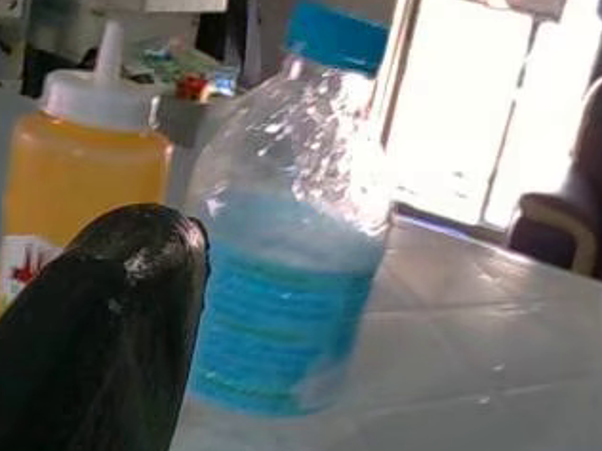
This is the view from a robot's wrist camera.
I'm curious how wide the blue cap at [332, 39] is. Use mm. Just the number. 17
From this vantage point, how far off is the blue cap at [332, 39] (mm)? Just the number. 232
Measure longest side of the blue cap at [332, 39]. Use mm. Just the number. 30
